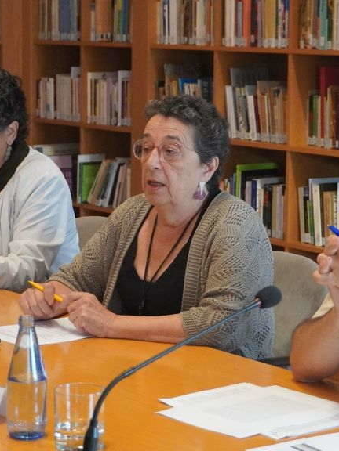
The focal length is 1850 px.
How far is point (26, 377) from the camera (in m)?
3.306
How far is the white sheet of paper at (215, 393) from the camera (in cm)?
367.2
